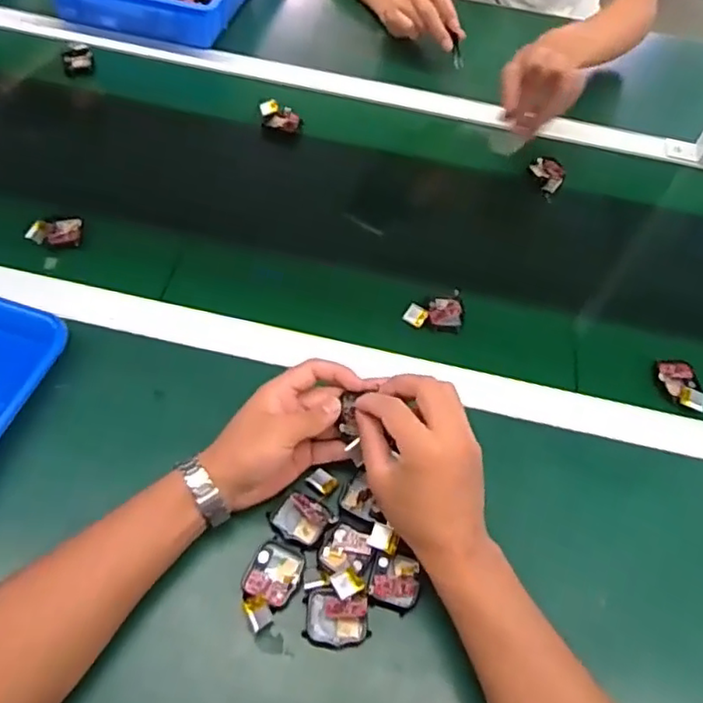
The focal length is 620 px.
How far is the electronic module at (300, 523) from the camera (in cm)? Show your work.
Endpoints: (280, 505), (322, 535)
Real size ≈ 4.0 cm
Size in the image = √((322 − 280)² + (535 − 505)²) = 52 px
Depth = focal length × real size ÷ size in the image = 620 × 4.0 ÷ 52 = 47.7 cm
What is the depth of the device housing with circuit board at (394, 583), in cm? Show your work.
Endpoints: (401, 554), (402, 614)
Real size ≈ 4.6 cm
Size in the image = √((402 − 401)² + (614 − 554)²) = 60 px
Depth = focal length × real size ÷ size in the image = 620 × 4.6 ÷ 60 = 47.5 cm
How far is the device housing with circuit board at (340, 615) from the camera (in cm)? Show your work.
Endpoints: (305, 618), (367, 618)
Real size ≈ 4.5 cm
Size in the image = 367 − 305 = 62 px
Depth = focal length × real size ÷ size in the image = 620 × 4.5 ÷ 62 = 45.0 cm
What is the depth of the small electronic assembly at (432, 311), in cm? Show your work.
Endpoints: (401, 320), (462, 301)
Real size ≈ 6.3 cm
Size in the image = √((462 − 401)² + (320 − 301)²) = 64 px
Depth = focal length × real size ÷ size in the image = 620 × 6.3 ÷ 64 = 61.0 cm
